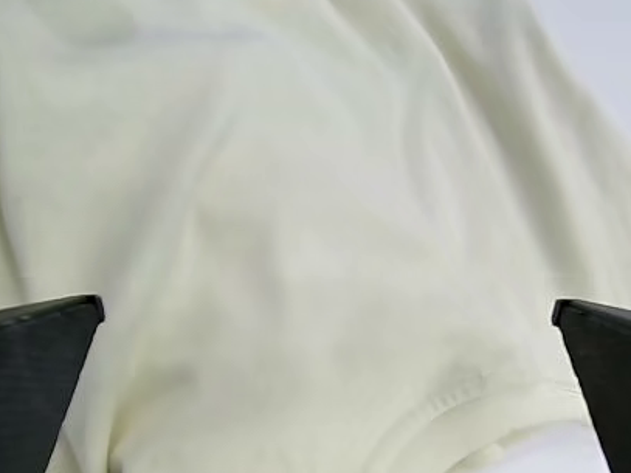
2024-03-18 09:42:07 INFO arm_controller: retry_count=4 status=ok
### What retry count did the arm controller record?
4

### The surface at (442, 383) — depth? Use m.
0.170

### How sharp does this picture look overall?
It looks rather soft and blurry, with little fine detail visible in the fabric.

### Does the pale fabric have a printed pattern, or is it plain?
Plain, no printed pattern

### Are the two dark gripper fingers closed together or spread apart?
Spread apart

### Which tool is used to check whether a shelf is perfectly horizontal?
A spirit level

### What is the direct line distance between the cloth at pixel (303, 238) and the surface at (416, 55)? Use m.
0.135

